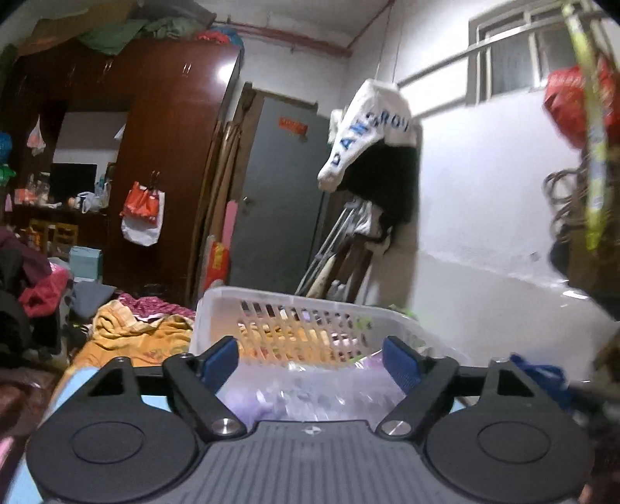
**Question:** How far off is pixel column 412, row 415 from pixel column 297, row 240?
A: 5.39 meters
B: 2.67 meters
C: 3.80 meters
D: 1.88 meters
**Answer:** B: 2.67 meters

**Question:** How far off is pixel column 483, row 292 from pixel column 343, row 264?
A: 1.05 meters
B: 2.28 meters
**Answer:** A: 1.05 meters

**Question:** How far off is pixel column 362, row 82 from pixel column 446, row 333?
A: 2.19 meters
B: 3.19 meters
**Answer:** A: 2.19 meters

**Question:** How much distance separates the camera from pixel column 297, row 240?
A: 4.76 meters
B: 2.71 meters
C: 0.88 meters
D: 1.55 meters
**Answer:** B: 2.71 meters

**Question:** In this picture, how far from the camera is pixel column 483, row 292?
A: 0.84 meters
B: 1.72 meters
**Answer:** A: 0.84 meters

